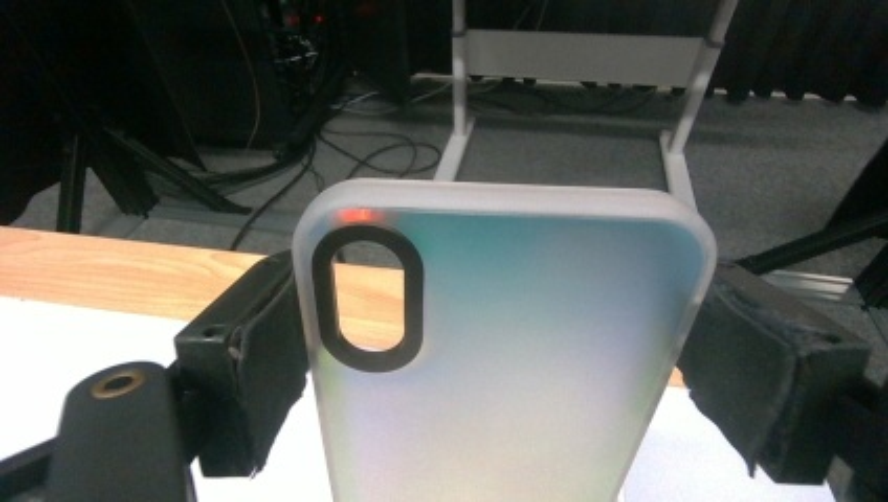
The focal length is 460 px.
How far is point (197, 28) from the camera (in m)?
1.22
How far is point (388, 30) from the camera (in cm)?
148.0
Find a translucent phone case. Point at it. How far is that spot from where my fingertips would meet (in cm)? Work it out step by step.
Where the fingertips would meet: at (479, 276), depth ≈ 11.2 cm
Translucent phone case: at (503, 354), depth ≈ 8.1 cm
Forward = object depth − fingertip depth = 8.1 − 11.2 = -3.1 cm
Right of the fingertips ≈ 0.2 cm
Down from the fingertips ≈ 1.2 cm
Straight-line distance = √(forward² + right² + down²) = √((-3.1)² + 0.2² + 1.2²) = 3.3 cm
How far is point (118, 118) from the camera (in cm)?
130.4
